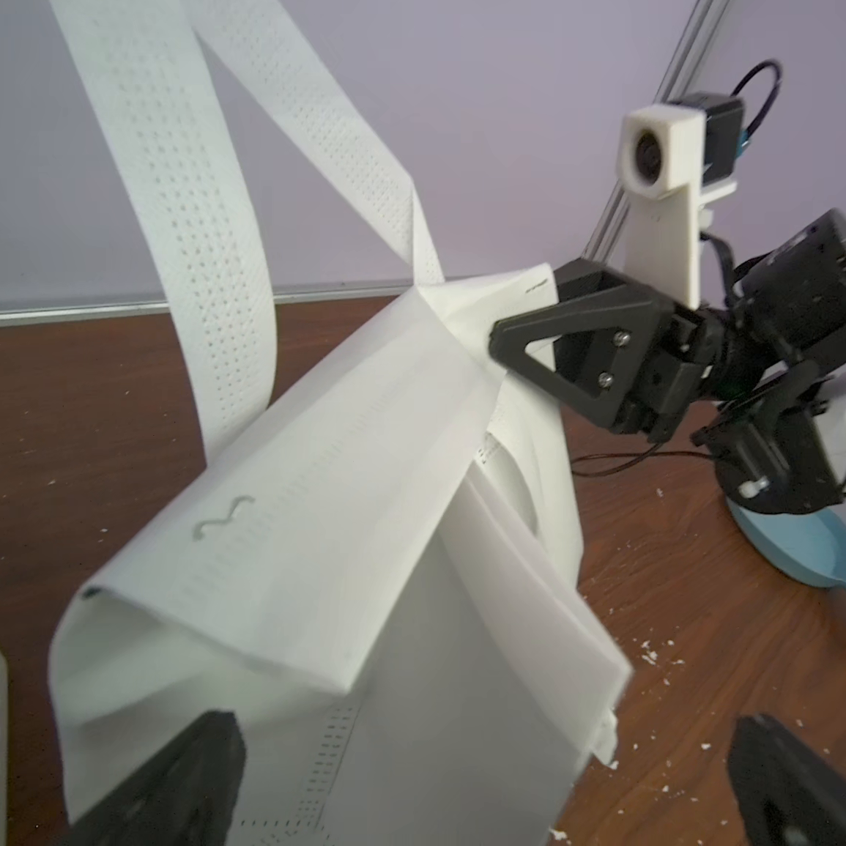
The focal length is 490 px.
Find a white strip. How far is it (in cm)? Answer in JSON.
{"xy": [125, 26], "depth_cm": 9.4}
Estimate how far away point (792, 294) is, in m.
0.24
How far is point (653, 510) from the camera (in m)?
0.51
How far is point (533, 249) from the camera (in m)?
0.75
